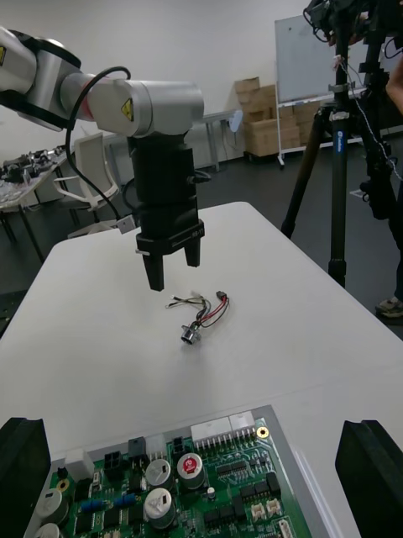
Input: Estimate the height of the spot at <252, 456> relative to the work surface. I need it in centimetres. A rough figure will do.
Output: 14 centimeters.
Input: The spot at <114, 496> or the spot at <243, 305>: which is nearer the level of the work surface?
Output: The spot at <243, 305>.
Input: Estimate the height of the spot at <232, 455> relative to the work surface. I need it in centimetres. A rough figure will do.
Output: 14 centimeters.
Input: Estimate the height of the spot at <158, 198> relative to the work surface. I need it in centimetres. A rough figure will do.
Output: 27 centimeters.
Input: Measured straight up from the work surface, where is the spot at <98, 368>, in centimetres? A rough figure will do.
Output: 0 centimeters.
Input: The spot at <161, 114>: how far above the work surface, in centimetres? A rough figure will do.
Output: 37 centimeters.
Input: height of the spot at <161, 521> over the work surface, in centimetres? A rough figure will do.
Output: 15 centimeters.
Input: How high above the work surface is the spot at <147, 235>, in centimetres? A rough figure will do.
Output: 22 centimeters.
